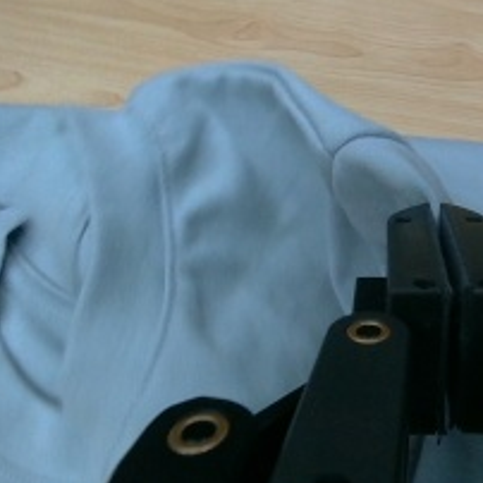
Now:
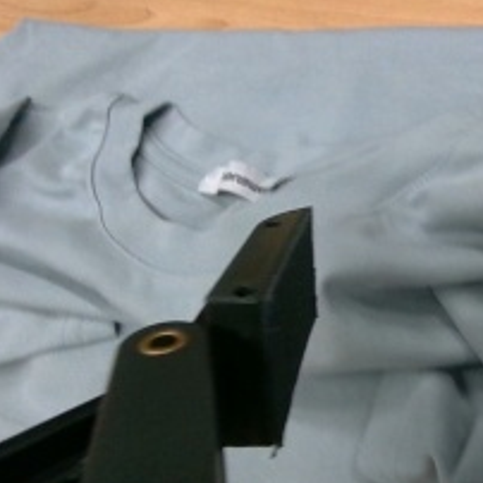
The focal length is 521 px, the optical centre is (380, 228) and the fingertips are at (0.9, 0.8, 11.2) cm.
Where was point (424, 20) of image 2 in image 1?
[359, 109]
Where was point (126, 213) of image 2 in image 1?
out of view
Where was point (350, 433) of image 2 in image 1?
out of view
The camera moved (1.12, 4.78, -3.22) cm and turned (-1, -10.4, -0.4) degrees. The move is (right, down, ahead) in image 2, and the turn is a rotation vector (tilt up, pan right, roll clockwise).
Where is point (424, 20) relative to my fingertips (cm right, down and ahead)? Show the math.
Same point in image 1: (359, 109)
Lens distortion: small
With the camera's turn undone = (359, 109) rotated by (1, 10.4, 0.4) degrees = (455, 98)
Parallax in y = 98 - 20 = 78 px
Pixels from centre = 98 - 228 = -130 px
Depth = (focal length * move down - pixels from centre * move ahead) / parallax = (521 * 4.78 - (-130) * (-3.22)) / 78 = (2490.38 - 418.6) / 78 = 2071.78 / 78 = 26.6 cm
Right of the camera = (x - centre x) * depth / focal length = (424 - 380) * 26.6 / 521 = 2.2 cm
Down from the camera = (y - centre y) * depth / focal length = (20 - 228) * 26.6 / 521 = -10.6 cm
Offset = (right, down, depth) - fingertips = (2.2, -10.6, 26.6) - (0.9, 0.8, 11.2) = (1.3, -11.4, 15.4) cm
Would closing now pinch that exact spot? no
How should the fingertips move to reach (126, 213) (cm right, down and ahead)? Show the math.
Same point in image 1: out of view, so can't triangulate
Depth: about 21.1 cm
Right of the camera = (x - centre x) * depth / focal length = (126 - 380) * 21.1 / 521 = -10.3 cm
Down from the camera = (y - centre y) * depth / focal length = (213 - 228) * 21.1 / 521 = -0.6 cm
Offset = (right, down, depth) - fingertips = (-10.3, -0.6, 21.1) - (0.9, 0.8, 11.2) = (-11.2, -1.4, 9.9) cm
Would closing now pinch that exact spot? no
